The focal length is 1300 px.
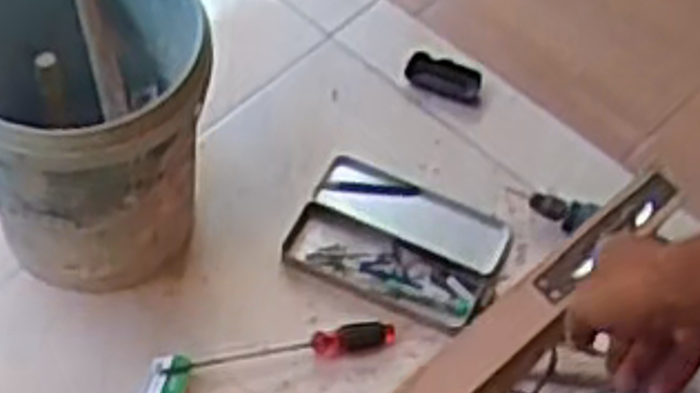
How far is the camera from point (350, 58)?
1918 mm

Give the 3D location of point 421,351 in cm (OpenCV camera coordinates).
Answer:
(9.1, 20.0, 167.7)

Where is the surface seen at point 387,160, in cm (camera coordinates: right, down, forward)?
(5.3, -5.0, 183.8)

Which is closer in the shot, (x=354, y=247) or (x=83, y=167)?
(x=83, y=167)

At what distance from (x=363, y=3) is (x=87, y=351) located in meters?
0.733

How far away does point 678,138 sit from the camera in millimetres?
1972

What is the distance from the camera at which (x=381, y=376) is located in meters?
1.645

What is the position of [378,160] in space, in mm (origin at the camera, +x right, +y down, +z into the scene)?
(40, -50, 1838)

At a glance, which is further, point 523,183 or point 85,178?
point 523,183

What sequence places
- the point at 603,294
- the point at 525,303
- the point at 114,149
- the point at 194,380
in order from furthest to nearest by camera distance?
the point at 194,380, the point at 114,149, the point at 525,303, the point at 603,294

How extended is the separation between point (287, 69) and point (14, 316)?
0.538 metres

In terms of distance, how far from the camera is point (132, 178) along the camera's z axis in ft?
4.868

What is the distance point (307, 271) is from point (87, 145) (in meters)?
0.418

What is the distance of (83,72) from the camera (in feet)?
5.385

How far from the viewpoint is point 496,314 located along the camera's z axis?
3.024 ft

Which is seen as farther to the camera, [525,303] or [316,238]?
[316,238]

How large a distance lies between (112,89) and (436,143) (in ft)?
1.553

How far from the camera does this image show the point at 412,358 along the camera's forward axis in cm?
166.4

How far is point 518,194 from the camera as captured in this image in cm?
176.5

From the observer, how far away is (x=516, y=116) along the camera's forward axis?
185.8 centimetres

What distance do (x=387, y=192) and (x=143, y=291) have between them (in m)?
0.373

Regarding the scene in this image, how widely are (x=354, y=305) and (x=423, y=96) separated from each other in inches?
14.81

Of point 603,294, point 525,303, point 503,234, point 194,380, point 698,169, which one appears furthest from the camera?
point 698,169
